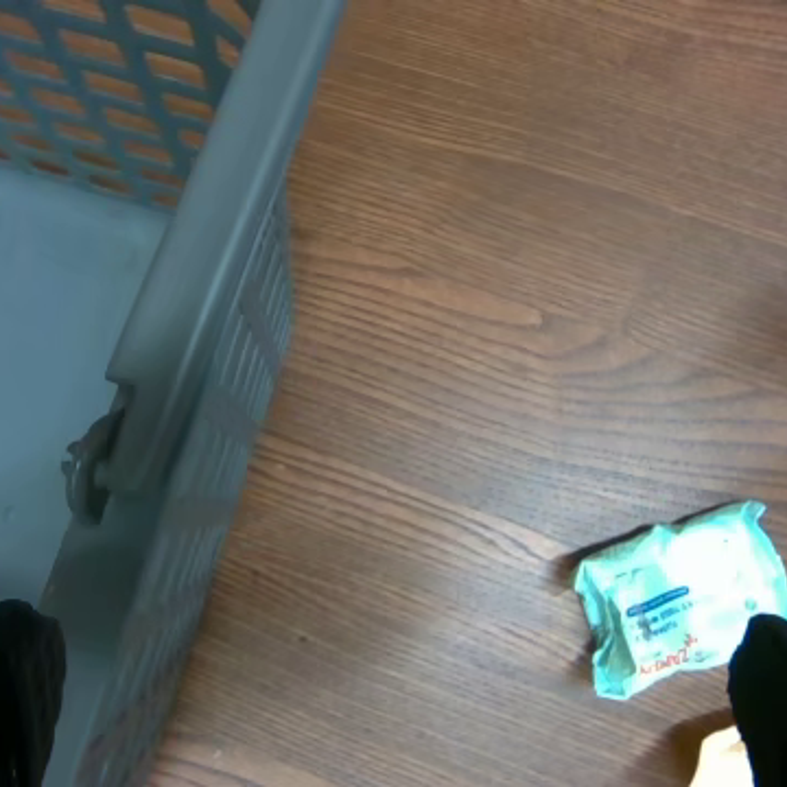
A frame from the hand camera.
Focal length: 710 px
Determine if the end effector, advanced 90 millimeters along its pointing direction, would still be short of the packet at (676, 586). Yes
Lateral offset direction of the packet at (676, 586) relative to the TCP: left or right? The answer is right.
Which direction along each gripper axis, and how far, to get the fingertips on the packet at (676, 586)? The gripper should go 149 millimeters right, 178 millimeters down and 215 millimeters forward.
